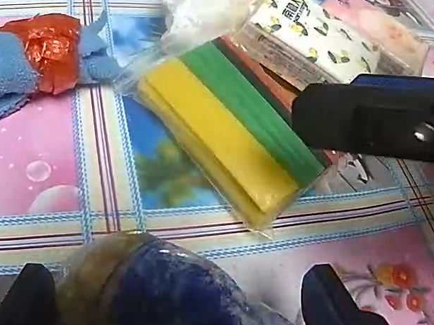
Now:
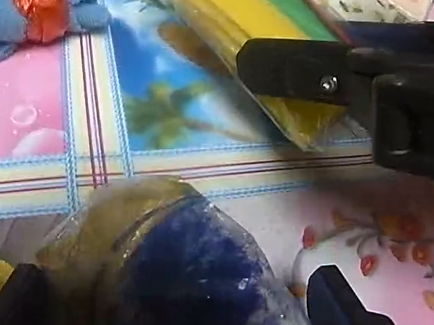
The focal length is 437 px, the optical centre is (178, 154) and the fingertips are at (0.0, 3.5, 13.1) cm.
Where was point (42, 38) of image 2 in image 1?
[53, 90]
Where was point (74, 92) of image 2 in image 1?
[87, 148]
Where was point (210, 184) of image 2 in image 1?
[218, 242]
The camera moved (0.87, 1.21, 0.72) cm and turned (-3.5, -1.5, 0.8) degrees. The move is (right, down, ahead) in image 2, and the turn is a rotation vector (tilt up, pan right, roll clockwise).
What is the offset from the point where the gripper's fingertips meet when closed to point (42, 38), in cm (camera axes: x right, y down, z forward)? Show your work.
Same point in image 1: (53, 90)
Lens distortion: too large to triangulate
Depth ≈ 17.4 cm
Right of the camera ≈ -5.7 cm
Down from the camera ≈ -4.9 cm
Offset = (right, down, depth) - fingertips = (-5.7, -4.9, 17.4) - (0.0, 3.5, 13.1) = (-5.7, -8.4, 4.3) cm
Between the fingers? no
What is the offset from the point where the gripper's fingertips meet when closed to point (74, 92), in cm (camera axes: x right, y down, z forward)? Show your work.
Same point in image 1: (87, 148)
Lens distortion: small
Corrected for the turn = (87, 148) rotated by (3.5, 1.5, -0.8) degrees = (98, 123)
Parallax in y = 123 - 92 = 31 px
Pixels from centre = 123 - 154 = -31 px
Depth = (focal length · move down - pixels from centre · move ahead) / parallax = (437 · 1.21 - (-31) · 0.72) / 31 = (528.77 - (-22.32)) / 31 = 551.09 / 31 = 17.8 cm
Right of the camera = (x - centre x) · depth / focal length = (74 - 178) · 17.8 / 437 = -4.2 cm
Down from the camera = (y - centre y) · depth / focal length = (92 - 154) · 17.8 / 437 = -2.5 cm
Offset = (right, down, depth) - fingertips = (-4.2, -2.5, 17.8) - (0.0, 3.5, 13.1) = (-4.2, -6.0, 4.7) cm
Between the fingers? no
